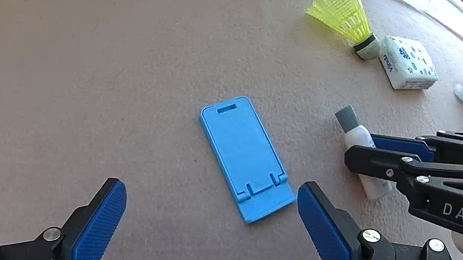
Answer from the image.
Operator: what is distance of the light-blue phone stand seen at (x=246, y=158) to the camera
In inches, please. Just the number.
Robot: 6.1
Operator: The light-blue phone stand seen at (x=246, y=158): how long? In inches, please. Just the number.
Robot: 3.1
